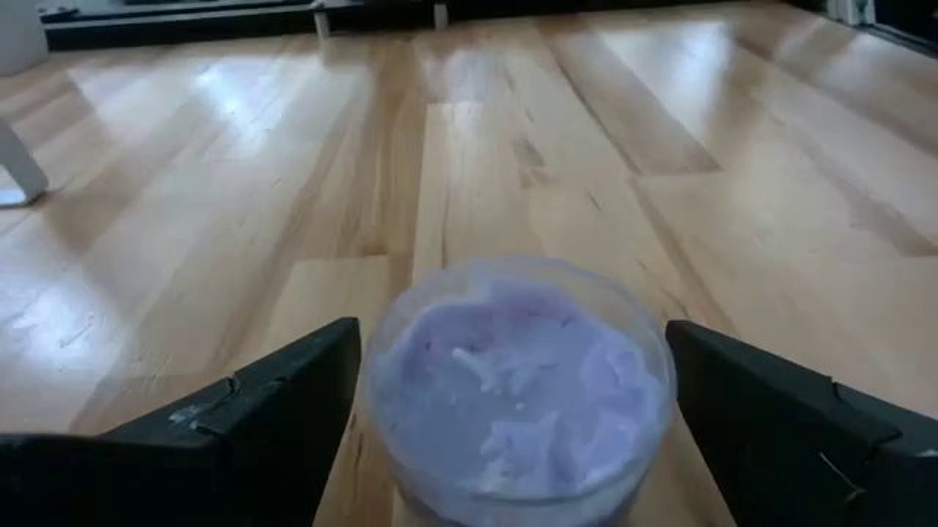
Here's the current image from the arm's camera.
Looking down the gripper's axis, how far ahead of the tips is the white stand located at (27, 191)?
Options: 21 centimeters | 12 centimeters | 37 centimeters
12 centimeters

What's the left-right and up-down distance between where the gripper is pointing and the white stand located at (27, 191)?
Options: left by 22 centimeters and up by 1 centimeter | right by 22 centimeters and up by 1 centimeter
left by 22 centimeters and up by 1 centimeter

